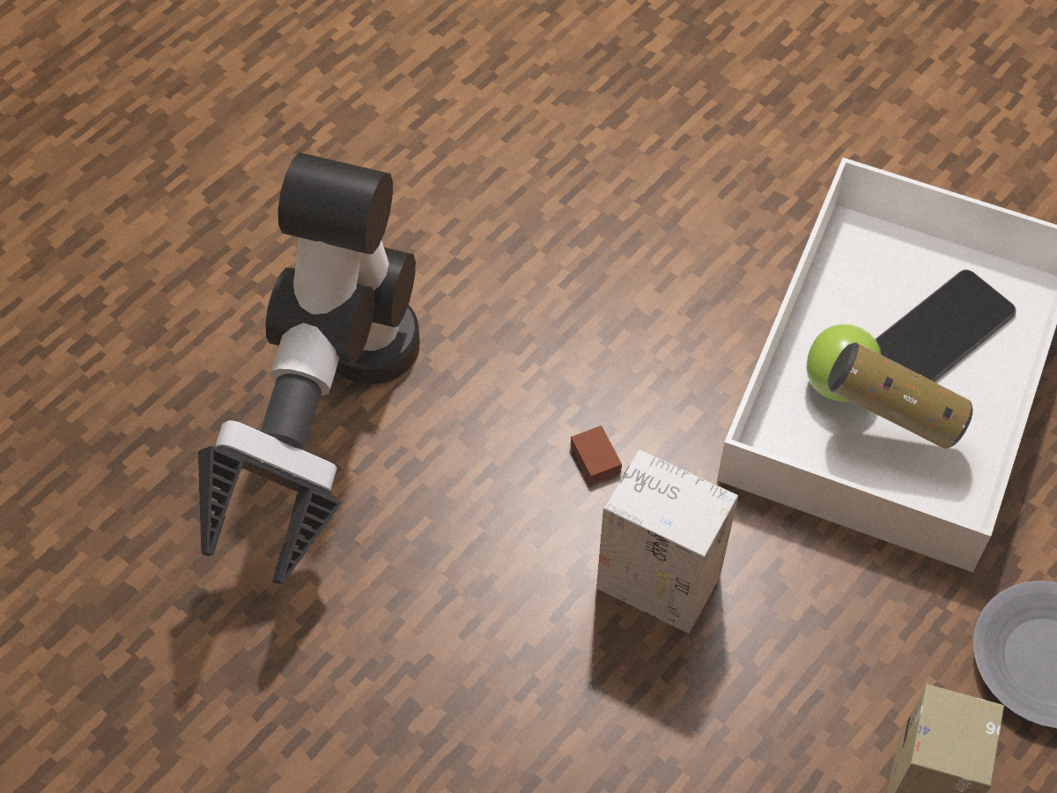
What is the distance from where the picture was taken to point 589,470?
1.694 metres

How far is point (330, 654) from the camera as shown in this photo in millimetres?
1608

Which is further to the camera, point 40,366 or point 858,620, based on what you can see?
point 40,366

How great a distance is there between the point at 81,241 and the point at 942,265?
0.925 metres

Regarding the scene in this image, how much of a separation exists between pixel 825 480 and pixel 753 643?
0.168 metres

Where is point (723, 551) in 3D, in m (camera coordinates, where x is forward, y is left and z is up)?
(1.592, -0.180, -0.142)

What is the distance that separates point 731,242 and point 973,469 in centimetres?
35.9

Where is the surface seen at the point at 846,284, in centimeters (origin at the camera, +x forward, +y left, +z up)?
(183.3, -33.8, 11.9)

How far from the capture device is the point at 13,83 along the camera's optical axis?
1981 millimetres

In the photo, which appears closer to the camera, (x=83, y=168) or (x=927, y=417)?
(x=927, y=417)

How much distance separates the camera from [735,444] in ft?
5.394

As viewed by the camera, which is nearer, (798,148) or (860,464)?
(860,464)

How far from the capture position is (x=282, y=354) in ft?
5.179

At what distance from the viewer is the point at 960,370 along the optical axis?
5.826ft

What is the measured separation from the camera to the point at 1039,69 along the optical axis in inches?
78.78

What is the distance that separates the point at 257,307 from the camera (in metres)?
1.817

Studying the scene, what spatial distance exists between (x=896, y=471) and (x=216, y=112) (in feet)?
2.814
